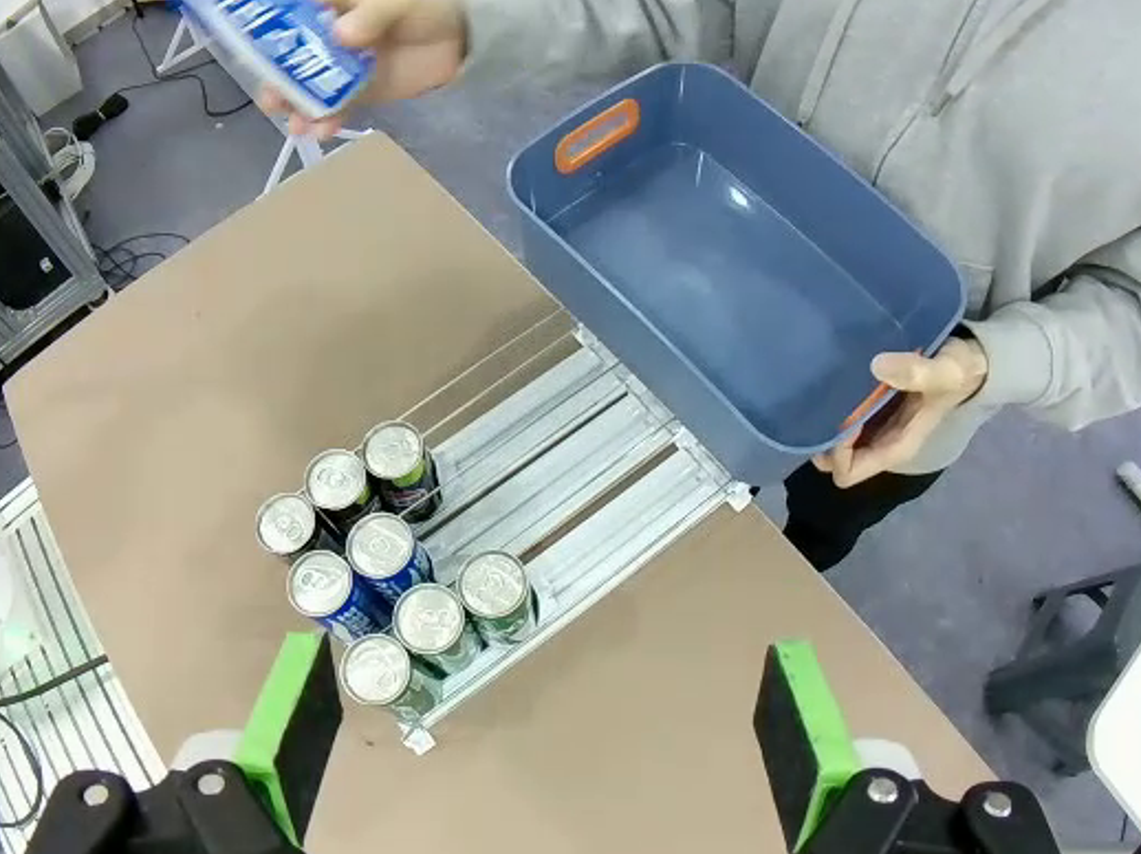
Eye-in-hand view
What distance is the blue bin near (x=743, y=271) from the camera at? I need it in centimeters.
59.2 centimeters.
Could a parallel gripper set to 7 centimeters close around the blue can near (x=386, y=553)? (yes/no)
Yes.
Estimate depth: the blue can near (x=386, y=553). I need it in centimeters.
57.9 centimeters.
